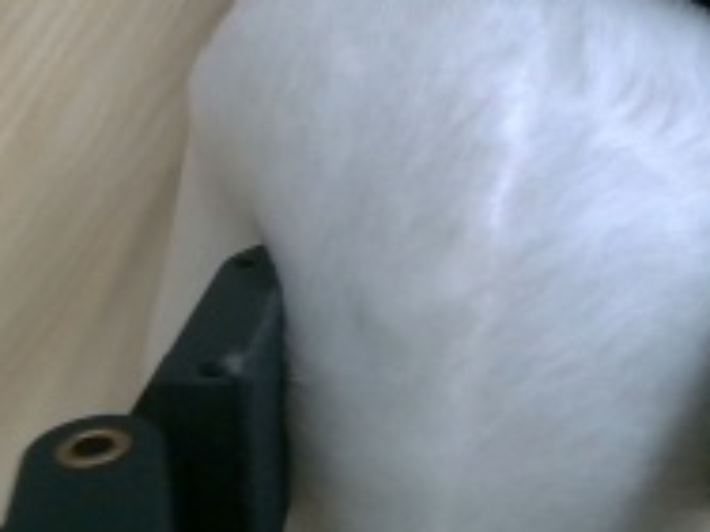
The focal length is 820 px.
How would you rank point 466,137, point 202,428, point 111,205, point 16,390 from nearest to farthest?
point 202,428, point 466,137, point 16,390, point 111,205

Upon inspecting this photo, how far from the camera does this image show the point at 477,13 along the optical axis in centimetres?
9.9

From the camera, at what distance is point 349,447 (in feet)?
0.273

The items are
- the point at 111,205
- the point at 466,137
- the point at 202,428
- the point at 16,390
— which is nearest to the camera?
the point at 202,428

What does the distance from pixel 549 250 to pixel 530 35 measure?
33mm

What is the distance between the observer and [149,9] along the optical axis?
0.241 meters

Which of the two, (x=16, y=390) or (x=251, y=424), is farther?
(x=16, y=390)

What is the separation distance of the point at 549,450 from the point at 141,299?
138 millimetres

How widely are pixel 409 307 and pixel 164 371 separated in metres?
0.023

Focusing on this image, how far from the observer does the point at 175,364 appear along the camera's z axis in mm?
74

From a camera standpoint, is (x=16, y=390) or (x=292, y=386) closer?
(x=292, y=386)

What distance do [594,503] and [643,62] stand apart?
53 mm

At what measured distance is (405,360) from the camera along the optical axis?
8.0cm

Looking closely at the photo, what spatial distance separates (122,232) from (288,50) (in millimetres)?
121

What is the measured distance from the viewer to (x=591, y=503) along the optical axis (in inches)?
3.14

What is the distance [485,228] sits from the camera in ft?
0.266

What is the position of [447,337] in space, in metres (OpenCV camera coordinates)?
(0.009, 0.007, 0.078)

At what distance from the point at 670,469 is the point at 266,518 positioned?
40 mm

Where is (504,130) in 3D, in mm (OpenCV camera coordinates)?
(17, -15, 92)

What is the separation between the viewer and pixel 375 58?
0.333ft

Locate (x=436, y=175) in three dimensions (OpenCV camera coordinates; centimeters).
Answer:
(0.9, -1.0, 9.3)

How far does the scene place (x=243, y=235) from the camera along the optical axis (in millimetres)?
101

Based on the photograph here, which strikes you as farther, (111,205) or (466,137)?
(111,205)
